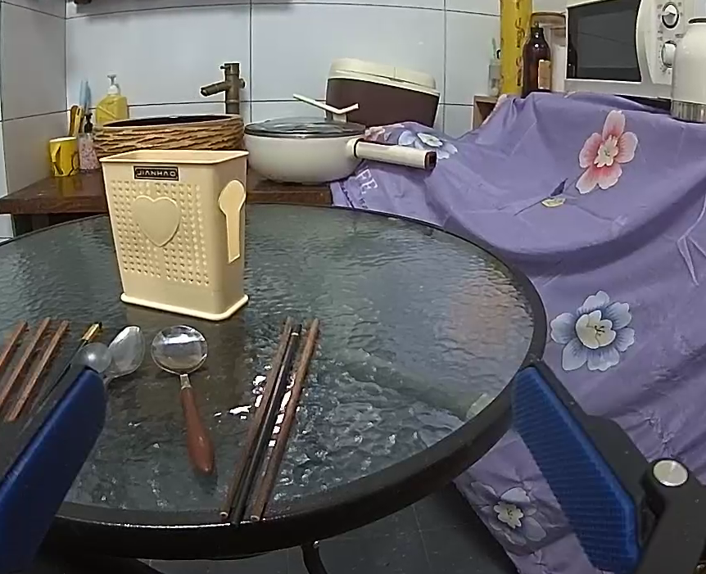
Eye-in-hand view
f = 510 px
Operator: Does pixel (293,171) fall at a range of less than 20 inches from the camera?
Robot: No.
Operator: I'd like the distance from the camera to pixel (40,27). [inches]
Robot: 42.4
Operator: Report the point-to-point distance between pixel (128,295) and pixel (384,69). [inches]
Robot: 39.6
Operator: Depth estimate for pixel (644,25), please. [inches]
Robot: 30.3
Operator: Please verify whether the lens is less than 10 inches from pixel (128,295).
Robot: No.
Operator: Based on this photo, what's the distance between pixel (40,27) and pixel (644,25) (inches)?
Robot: 59.6
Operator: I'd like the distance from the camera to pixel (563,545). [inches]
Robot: 29.4
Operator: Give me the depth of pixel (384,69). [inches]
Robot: 49.4
